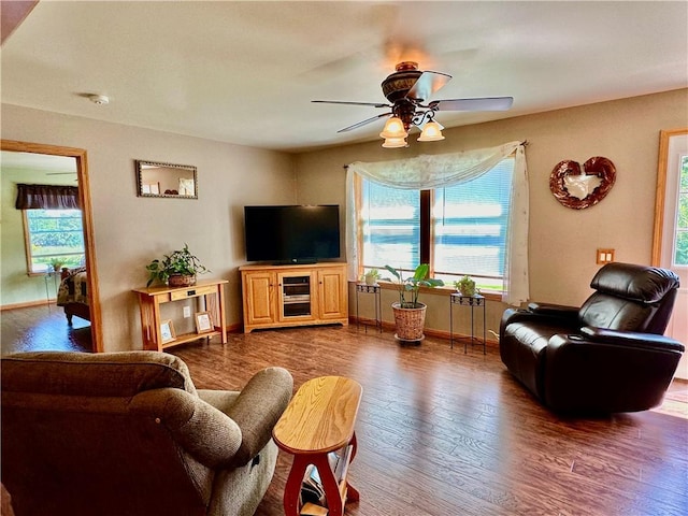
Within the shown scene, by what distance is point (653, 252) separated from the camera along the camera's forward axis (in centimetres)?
311

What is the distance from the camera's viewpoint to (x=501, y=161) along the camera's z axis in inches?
151

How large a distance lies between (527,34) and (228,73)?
187 centimetres

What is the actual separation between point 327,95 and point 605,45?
1.88 metres

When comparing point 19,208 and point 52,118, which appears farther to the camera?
point 19,208

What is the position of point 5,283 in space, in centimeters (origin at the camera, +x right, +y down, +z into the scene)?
(-610, 46, 650)

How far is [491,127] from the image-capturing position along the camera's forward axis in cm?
389

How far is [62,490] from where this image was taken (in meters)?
1.32

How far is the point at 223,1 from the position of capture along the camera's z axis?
1.66 meters

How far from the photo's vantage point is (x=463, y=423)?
8.25ft

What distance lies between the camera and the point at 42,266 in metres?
6.95

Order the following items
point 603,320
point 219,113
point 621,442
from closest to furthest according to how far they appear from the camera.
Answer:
1. point 621,442
2. point 603,320
3. point 219,113

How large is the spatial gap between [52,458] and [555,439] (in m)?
2.62

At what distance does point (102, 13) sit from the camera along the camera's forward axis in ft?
5.69

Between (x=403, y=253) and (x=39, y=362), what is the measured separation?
13.0 ft

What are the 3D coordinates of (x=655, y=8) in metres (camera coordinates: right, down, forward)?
(1.53, -1.23, 1.77)

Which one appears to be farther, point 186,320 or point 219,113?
point 186,320

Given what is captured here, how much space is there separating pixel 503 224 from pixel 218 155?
353 centimetres

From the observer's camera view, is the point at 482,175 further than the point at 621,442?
Yes

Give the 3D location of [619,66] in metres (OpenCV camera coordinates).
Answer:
(1.88, -1.31, 2.46)

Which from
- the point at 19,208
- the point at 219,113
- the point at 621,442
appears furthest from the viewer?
the point at 19,208

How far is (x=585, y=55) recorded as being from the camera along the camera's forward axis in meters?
2.29

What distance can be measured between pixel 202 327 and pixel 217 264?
83 centimetres
